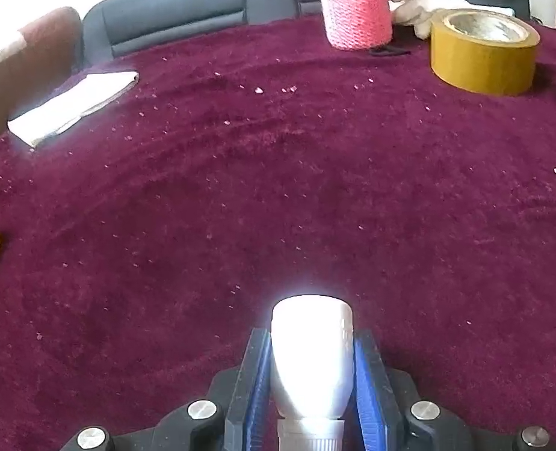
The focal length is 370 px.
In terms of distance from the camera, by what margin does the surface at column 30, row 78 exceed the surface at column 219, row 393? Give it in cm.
about 114.3 cm

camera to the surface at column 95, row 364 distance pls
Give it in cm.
about 16.1 cm

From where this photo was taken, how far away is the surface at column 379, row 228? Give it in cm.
about 18.8 cm

